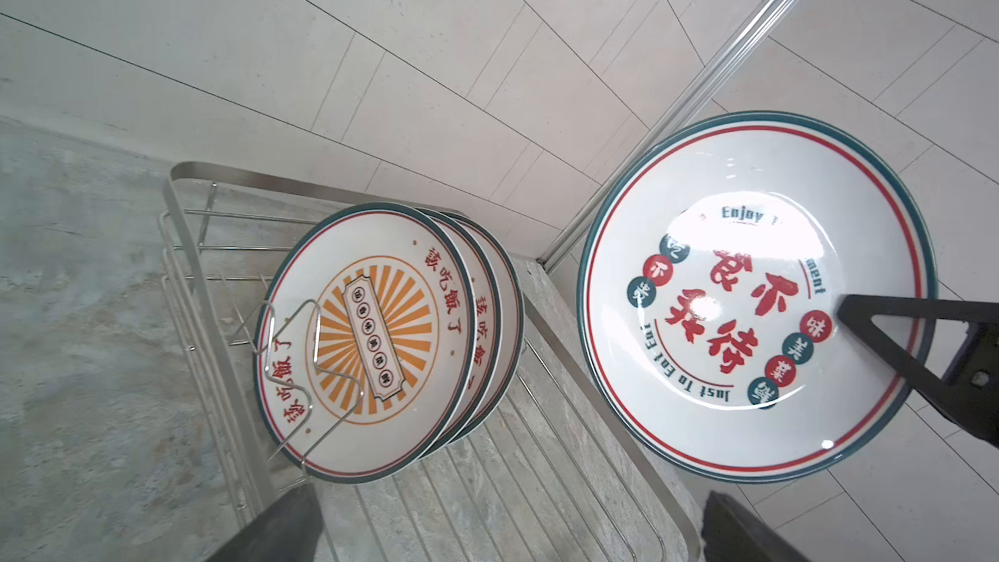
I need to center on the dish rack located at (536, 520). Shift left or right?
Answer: I'd say right.
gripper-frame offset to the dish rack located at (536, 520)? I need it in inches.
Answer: Move the gripper 1.2 in right, 11.8 in down and 7.8 in forward.
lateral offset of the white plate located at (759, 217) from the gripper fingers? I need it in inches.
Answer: 6.1 in right or so.
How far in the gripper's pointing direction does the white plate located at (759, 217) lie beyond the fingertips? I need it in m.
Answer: 0.174 m or so.
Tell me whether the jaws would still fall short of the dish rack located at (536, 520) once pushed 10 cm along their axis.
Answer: yes
